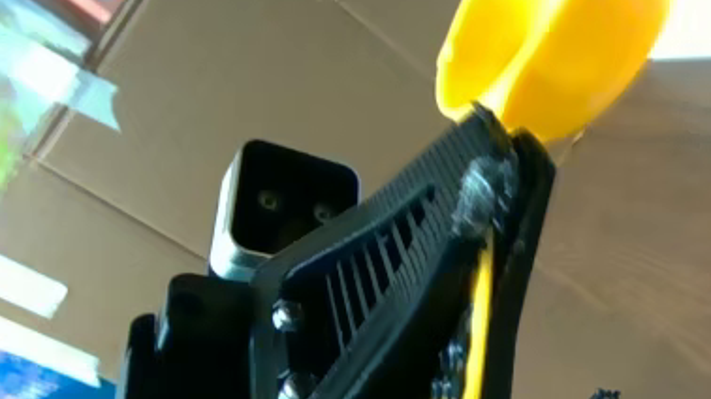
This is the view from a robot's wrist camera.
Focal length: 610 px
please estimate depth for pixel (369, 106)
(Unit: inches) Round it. 33 inches.
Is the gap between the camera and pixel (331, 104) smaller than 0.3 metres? No.
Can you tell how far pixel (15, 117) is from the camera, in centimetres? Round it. 78 centimetres.
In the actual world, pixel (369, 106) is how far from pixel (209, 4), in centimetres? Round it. It comes to 23 centimetres.
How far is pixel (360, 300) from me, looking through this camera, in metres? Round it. 0.13 metres, roughly.
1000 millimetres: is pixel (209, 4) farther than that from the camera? No.
